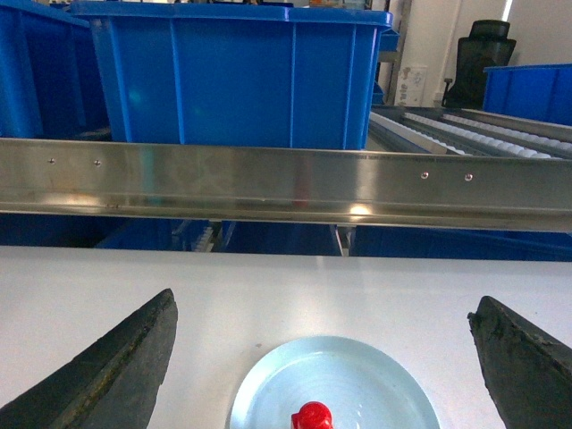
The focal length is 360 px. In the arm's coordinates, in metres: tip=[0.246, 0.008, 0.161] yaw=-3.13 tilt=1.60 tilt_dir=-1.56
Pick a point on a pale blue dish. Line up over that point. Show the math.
Pale blue dish: pixel (368, 392)
Going straight down, the gripper lands: below the picture
Gap right in the picture ≈ 0.072 m
Gap up in the picture ≈ 0.153 m
Picture right, in the arm's axes = (cos(yaw), sin(yaw)) = (cos(-3.13), sin(-3.13)) = (-1.000, -0.012)
Picture up, in the arm's axes = (-sin(yaw), cos(yaw)) = (0.012, -1.000)
Move = gap right × picture right + gap up × picture up = 0.072 × (-1.000, -0.012) + 0.153 × (0.012, -1.000) = (-0.070, -0.154) m
Goal = tip + move = (0.246, 0.008) + (-0.070, -0.154) = (0.176, -0.146) m
Length of the move = √((-0.070)² + (-0.154)²) = 0.169 m
Lined up to begin with (within 0.02 m)? 0.169 ≥ 0.02, so no
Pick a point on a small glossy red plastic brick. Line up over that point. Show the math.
Small glossy red plastic brick: pixel (315, 416)
Going straight down, the gripper lands: below the picture
Gap right in the picture ≈ 0.014 m
Gap up in the picture ≈ 0.100 m
Picture right, in the arm's axes = (cos(yaw), sin(yaw)) = (cos(-3.13), sin(-3.13)) = (-1.000, -0.012)
Picture up, in the arm's axes = (-sin(yaw), cos(yaw)) = (0.012, -1.000)
Move = gap right × picture right + gap up × picture up = 0.014 × (-1.000, -0.012) + 0.100 × (0.012, -1.000) = (-0.013, -0.100) m
Goal = tip + move = (0.246, 0.008) + (-0.013, -0.100) = (0.233, -0.092) m
Length of the move = √((-0.013)² + (-0.100)²) = 0.101 m
Lined up to begin with (within 0.02 m)? 0.101 ≥ 0.02, so no
